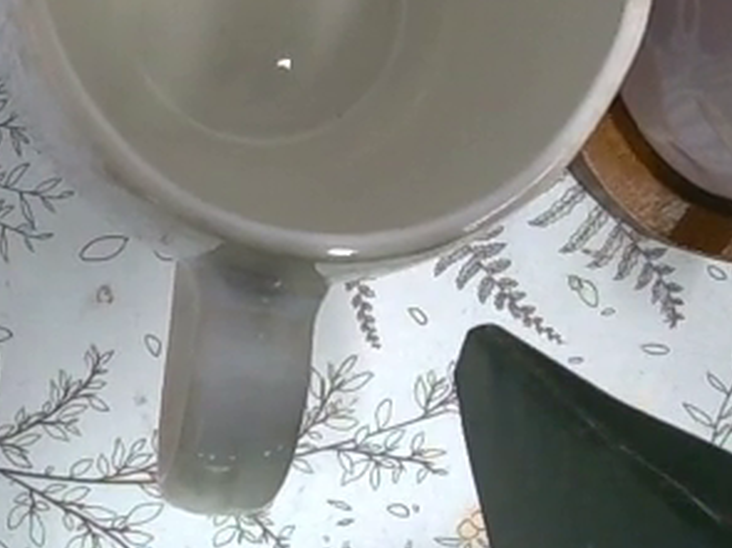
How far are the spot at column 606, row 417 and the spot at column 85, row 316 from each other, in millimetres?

130 millimetres

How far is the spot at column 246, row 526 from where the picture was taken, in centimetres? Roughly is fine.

22 centimetres

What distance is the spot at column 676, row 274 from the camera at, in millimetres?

234 millimetres

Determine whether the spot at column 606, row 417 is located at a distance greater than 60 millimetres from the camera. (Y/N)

Y

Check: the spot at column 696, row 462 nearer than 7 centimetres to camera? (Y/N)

N

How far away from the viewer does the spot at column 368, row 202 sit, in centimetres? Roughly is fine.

13 centimetres

